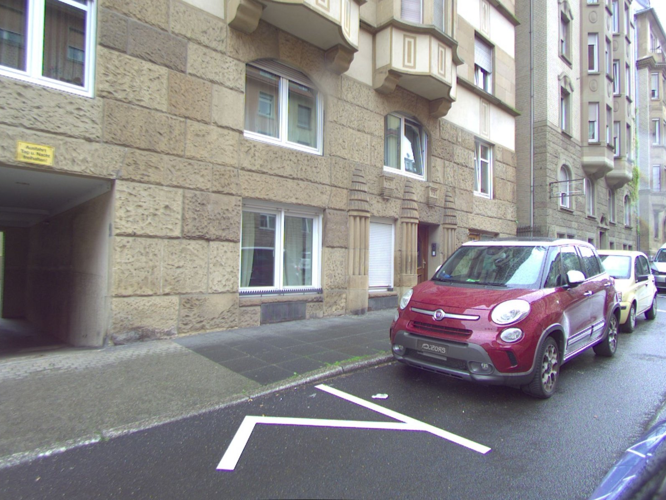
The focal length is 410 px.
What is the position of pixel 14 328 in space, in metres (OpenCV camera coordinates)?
(-7.84, 1.86, 9.73)

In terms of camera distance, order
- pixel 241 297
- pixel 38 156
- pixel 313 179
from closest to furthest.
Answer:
1. pixel 38 156
2. pixel 241 297
3. pixel 313 179

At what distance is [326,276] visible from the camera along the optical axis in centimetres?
852

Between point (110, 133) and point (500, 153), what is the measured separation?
12.1 metres

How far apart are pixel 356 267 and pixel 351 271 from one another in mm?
133

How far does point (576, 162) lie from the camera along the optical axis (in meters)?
19.3

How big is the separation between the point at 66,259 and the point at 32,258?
478 centimetres

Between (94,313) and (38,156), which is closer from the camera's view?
(38,156)

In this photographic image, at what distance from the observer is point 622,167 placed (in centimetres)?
2274

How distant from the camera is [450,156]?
1185cm

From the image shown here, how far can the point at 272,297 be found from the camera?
7565 mm

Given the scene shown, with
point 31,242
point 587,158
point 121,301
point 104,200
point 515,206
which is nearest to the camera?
point 121,301

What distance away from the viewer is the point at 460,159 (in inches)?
483

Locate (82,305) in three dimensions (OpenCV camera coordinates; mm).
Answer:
(-4299, 909, 6846)

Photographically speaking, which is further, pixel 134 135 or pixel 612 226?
pixel 612 226

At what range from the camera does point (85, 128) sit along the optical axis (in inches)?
213

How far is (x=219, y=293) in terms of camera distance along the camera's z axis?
22.5 ft

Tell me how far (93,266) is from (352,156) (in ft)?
17.9

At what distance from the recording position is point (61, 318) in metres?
8.09

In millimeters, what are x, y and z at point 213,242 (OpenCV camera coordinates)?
(-1994, -121, 6746)

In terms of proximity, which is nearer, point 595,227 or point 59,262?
point 59,262

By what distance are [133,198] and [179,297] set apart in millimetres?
1597

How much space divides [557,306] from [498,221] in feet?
32.4
